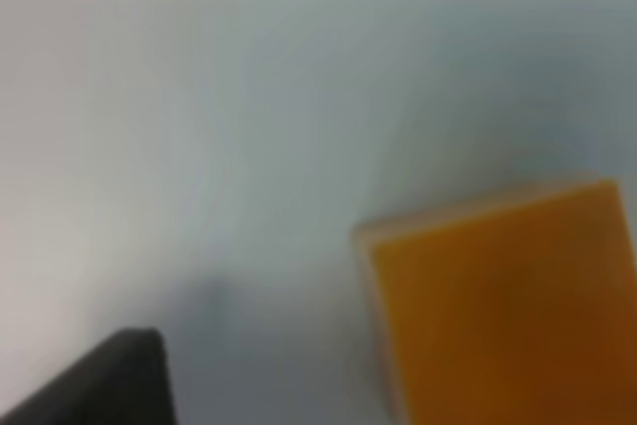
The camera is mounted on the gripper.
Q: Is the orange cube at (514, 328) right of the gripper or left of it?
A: right
